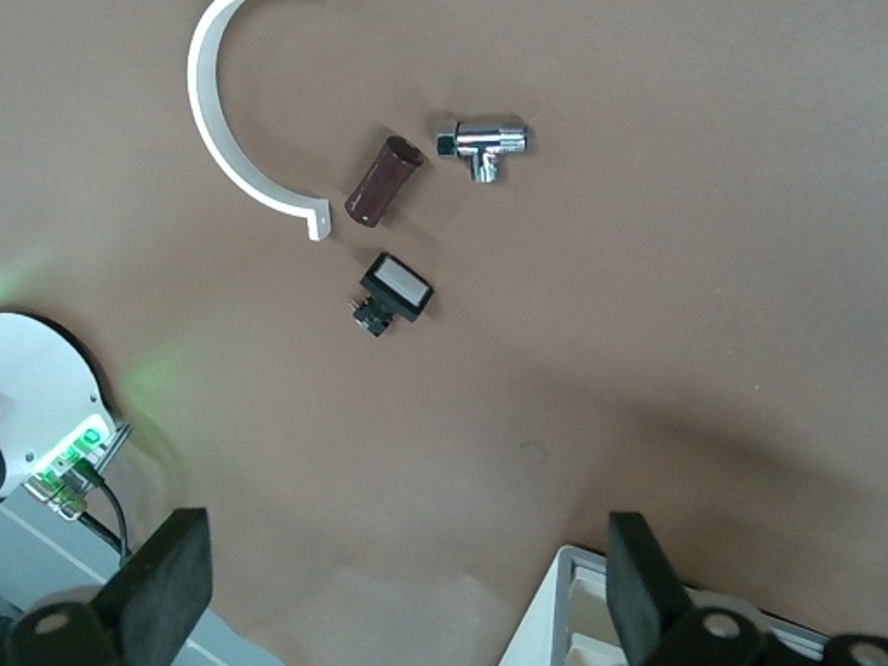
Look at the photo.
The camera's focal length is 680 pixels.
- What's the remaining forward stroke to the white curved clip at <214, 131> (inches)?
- Approx. 13.1 inches.
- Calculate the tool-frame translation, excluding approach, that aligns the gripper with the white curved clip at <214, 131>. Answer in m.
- 0.160 metres to the left and 0.151 metres up.
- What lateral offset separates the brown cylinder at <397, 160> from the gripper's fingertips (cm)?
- 2.6 centimetres to the left.
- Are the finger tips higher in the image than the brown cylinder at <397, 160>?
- No.
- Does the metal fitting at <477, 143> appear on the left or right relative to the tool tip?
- Right.
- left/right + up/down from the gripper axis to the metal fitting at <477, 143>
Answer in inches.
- 1.1 inches to the right and 5.3 inches up.
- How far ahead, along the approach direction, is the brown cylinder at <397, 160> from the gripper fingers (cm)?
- Approx. 29.8 centimetres.
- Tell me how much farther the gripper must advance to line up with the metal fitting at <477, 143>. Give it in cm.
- Approx. 28.5 centimetres.
